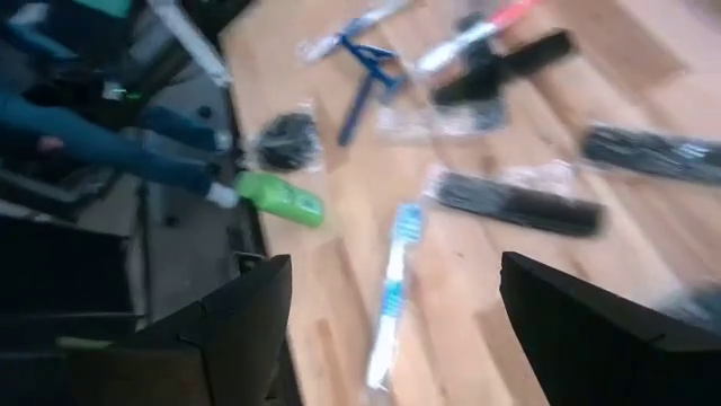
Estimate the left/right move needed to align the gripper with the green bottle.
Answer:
Left 8.9 cm.
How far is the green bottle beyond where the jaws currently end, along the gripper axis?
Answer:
22.1 cm.
